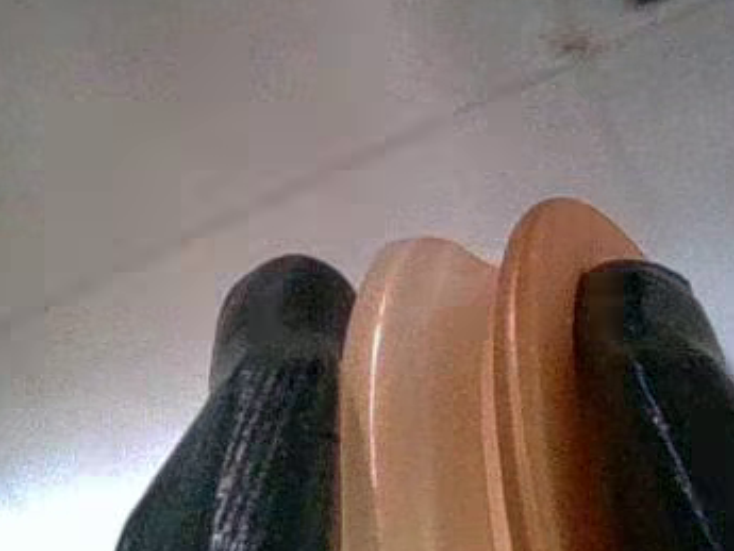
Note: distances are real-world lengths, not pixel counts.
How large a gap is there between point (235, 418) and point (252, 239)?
2.053ft

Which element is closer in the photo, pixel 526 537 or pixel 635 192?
pixel 526 537

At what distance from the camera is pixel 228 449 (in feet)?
0.218

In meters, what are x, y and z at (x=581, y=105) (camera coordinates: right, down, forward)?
(0.156, -0.123, 0.620)

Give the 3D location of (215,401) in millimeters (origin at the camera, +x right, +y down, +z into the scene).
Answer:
(-13, 11, 74)

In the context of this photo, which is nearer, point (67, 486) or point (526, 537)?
point (526, 537)

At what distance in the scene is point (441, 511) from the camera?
0.259 feet

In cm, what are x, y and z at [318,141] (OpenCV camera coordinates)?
(-3.7, -10.3, 66.4)

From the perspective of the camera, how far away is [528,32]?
0.621 metres

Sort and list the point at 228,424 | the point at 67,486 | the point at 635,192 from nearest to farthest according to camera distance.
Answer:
the point at 228,424, the point at 635,192, the point at 67,486

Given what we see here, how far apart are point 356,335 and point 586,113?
56.4 cm

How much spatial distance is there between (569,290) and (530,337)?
11 millimetres

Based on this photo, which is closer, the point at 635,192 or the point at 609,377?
the point at 609,377

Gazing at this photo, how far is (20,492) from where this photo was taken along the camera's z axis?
76.9 centimetres

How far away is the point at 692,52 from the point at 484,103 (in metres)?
0.150

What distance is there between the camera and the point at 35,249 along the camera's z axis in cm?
76.5

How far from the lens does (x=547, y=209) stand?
105 millimetres

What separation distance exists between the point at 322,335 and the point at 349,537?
0.063 ft

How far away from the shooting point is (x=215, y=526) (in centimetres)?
6.1

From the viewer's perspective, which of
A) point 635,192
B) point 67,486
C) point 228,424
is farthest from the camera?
point 67,486

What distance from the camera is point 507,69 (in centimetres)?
62.7

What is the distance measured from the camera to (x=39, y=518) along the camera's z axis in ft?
2.516

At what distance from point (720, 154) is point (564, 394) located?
0.580m
